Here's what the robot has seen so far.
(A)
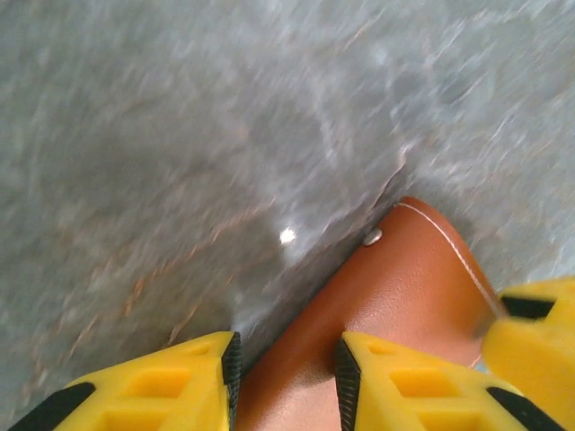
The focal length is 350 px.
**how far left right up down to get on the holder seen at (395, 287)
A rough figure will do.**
3 centimetres to the right, 1 centimetre up

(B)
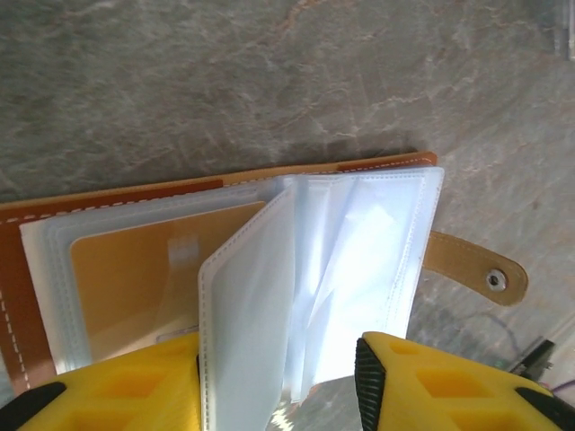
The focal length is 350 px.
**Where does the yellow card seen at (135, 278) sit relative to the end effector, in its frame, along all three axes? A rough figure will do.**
4 centimetres to the left, 2 centimetres up, 1 centimetre forward

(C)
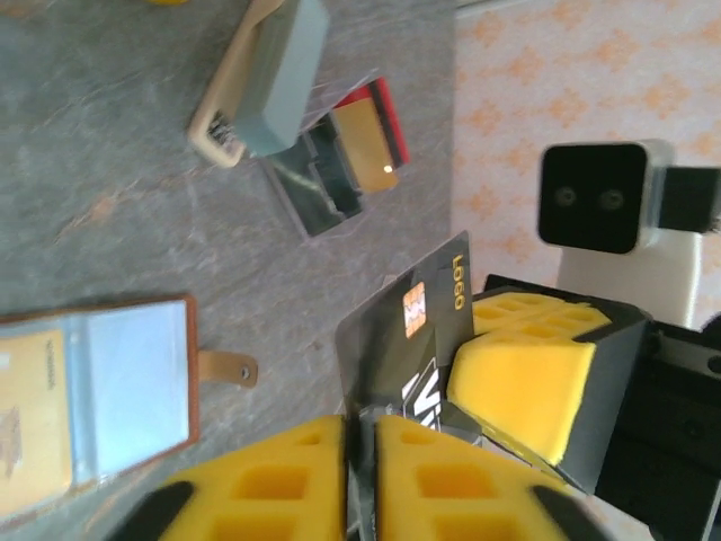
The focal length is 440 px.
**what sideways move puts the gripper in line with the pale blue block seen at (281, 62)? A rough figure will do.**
5 centimetres to the left

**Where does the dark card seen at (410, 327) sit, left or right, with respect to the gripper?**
Right

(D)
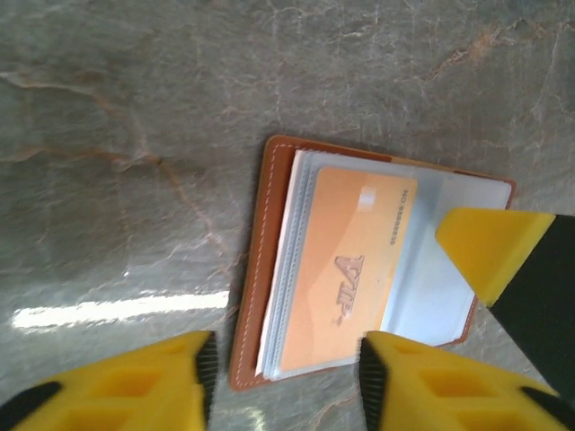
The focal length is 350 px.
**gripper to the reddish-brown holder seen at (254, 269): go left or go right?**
Left

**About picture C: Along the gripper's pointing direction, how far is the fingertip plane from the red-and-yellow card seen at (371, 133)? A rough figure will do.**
32 centimetres

